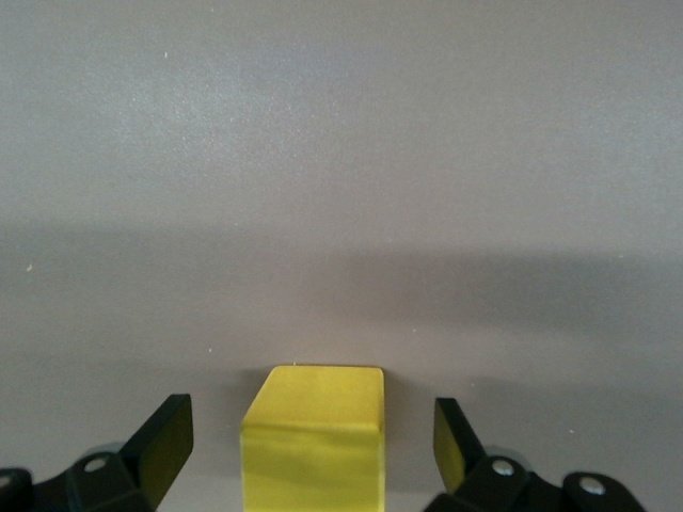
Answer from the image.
The block @ (316, 437) lies at roughly 13.7 centimeters from the camera.
The spot at (459, 230) lies at roughly 17.1 centimeters from the camera.
The spot at (438, 330) lies at roughly 17.8 centimeters from the camera.
